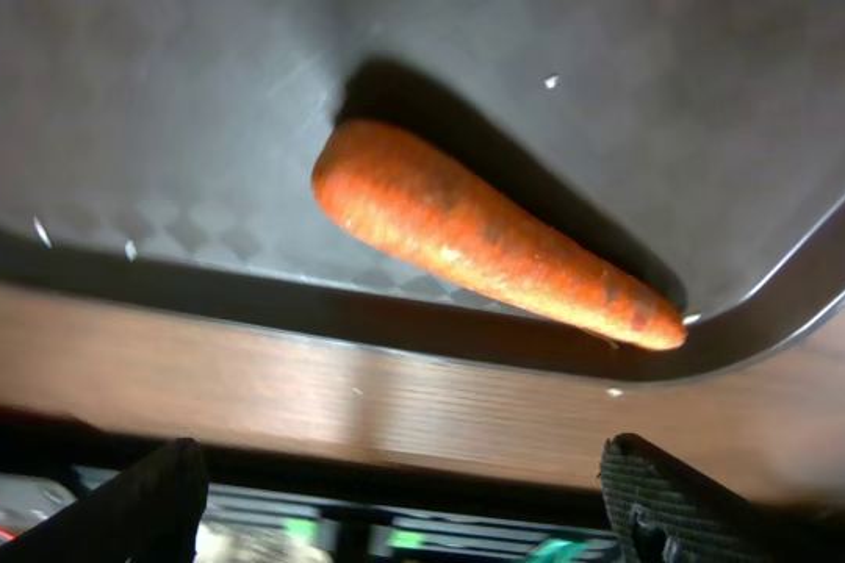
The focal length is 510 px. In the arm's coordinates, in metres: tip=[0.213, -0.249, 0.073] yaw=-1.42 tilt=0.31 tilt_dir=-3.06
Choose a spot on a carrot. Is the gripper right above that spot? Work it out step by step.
Carrot: pixel (398, 194)
Spot straight below the gripper: (406, 270)
Error right in the picture ≈ -0.002 m
Error up in the picture ≈ 0.023 m
Picture right, in the arm's axes = (cos(yaw), sin(yaw)) = (cos(-1.42), sin(-1.42)) = (0.150, -0.989)
Picture up, in the arm's axes = (-sin(yaw), cos(yaw)) = (0.989, 0.150)
Move = error right × picture right + error up × picture up = -0.002 × (0.150, -0.989) + 0.023 × (0.989, 0.150) = (0.022, 0.005) m
Goal = tip + move = (0.213, -0.249) + (0.022, 0.005) = (0.235, -0.244) m
Distance to move = √(0.022² + 0.005²) = 0.023 m
Lined up (within 0.02 m)? 0.023 ≥ 0.02, so no
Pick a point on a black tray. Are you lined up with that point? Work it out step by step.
Black tray: pixel (121, 122)
Spot straight below the gripper: (406, 270)
Error right in the picture ≈ -0.079 m
Error up in the picture ≈ 0.026 m
Picture right, in the arm's axes = (cos(yaw), sin(yaw)) = (cos(-1.42), sin(-1.42)) = (0.150, -0.989)
Picture up, in the arm's axes = (-sin(yaw), cos(yaw)) = (0.989, 0.150)
Move = error right × picture right + error up × picture up = -0.079 × (0.150, -0.989) + 0.026 × (0.989, 0.150) = (0.014, 0.082) m
Goal = tip + move = (0.213, -0.249) + (0.014, 0.082) = (0.227, -0.167) m
Distance to move = √(0.014² + 0.082²) = 0.083 m
Lined up (within 0.02 m)? 0.083 ≥ 0.02, so no
